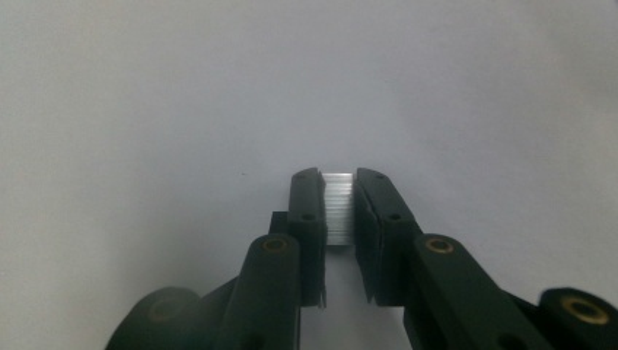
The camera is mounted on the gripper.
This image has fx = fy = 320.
Farther one, the spot at (372, 258) or the spot at (228, 239)? Format: JSON
Answer:
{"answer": "spot at (228, 239)"}
Farther one, the spot at (529, 273) or the spot at (50, 41)? Format: JSON
Answer:
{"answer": "spot at (50, 41)"}
Less than 0.09 m from the camera: is that where the spot at (249, 149) is? Format: JSON
Answer:
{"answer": false}
I need the actual distance from the spot at (228, 239) to the spot at (557, 177), not the on-screen one. Measure in metres. Format: JSON
Answer:
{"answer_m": 0.120}
